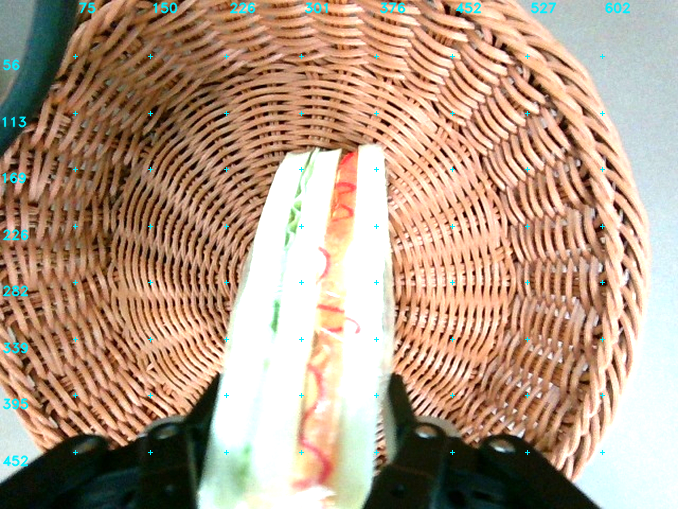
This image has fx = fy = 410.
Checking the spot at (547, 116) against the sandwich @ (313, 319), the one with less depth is the sandwich @ (313, 319).
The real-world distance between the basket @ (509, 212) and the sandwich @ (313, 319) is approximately 4.6 inches.
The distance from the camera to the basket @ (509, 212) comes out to 7.7 inches.
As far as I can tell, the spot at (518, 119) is 6.5 inches from the camera.
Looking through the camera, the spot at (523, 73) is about 6.0 inches away.
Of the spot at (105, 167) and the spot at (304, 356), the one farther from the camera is the spot at (105, 167).
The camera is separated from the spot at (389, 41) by 6.8 inches.
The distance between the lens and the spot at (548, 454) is 6.9 inches.
